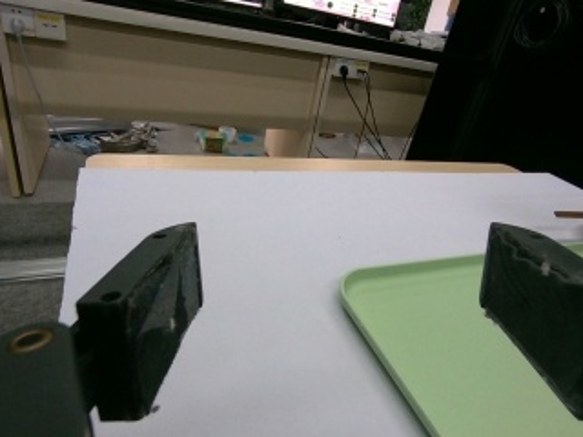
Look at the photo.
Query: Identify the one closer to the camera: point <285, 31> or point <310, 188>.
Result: point <310, 188>
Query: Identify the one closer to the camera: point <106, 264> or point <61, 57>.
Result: point <106, 264>
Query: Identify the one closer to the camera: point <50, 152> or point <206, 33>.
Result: point <206, 33>
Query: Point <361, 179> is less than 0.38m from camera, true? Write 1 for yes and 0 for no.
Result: 0
